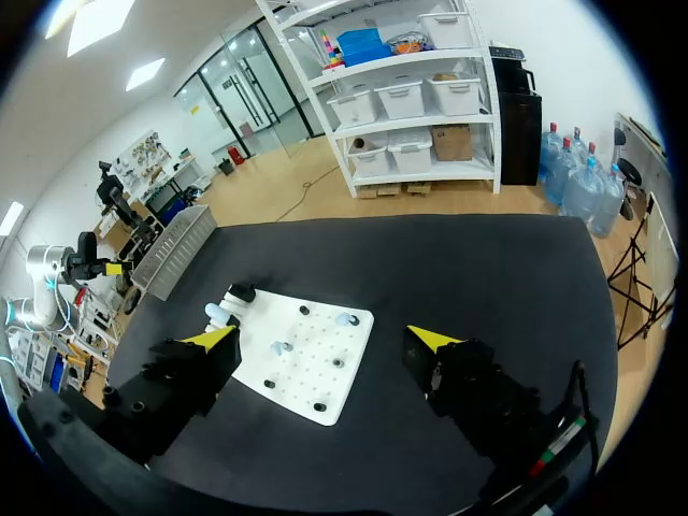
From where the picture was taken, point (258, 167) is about 3.3 meters away.
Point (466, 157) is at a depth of 1.3 meters.
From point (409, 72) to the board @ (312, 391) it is 1.9 meters.
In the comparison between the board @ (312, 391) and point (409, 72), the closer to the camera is the board @ (312, 391).
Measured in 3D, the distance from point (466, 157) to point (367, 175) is 0.8 meters.
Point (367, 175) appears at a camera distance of 1.6 meters.
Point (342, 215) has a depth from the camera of 1.7 meters.
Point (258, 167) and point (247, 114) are 1.1 meters apart.
